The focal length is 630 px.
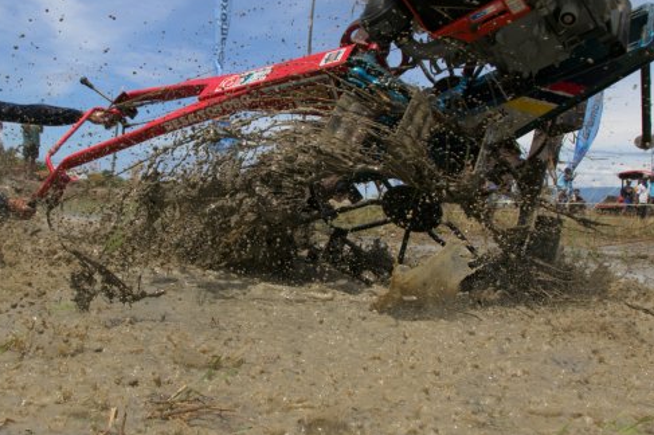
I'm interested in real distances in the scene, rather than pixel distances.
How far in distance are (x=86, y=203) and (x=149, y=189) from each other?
0.70 meters

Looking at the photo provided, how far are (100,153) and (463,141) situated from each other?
278 centimetres

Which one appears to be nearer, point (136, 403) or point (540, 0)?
point (136, 403)

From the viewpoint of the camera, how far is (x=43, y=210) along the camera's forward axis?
5785mm

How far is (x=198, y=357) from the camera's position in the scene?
2.36 meters

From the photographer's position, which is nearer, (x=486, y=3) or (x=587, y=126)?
(x=486, y=3)

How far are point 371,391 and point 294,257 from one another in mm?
2492

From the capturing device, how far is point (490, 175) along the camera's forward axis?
4.21 meters

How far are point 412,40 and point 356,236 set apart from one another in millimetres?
3113

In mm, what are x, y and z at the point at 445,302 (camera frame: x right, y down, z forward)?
(661, 480, 3593)

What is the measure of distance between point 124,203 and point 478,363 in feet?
8.16

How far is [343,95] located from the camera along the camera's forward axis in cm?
388

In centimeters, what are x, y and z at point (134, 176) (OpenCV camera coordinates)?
(-127, -27, 410)

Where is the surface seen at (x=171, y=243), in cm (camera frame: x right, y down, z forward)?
(-108, 18, 433)

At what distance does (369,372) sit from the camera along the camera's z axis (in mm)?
2401

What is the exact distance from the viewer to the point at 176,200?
412cm

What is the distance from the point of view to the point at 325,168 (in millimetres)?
3766

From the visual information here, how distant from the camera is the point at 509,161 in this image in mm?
4257

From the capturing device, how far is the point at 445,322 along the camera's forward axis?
3287mm

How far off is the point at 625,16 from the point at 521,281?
1.70 metres

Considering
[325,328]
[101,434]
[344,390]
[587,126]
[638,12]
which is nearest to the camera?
[101,434]

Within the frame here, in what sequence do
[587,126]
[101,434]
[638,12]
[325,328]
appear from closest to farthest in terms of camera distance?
[101,434]
[325,328]
[638,12]
[587,126]

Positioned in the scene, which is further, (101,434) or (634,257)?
(634,257)
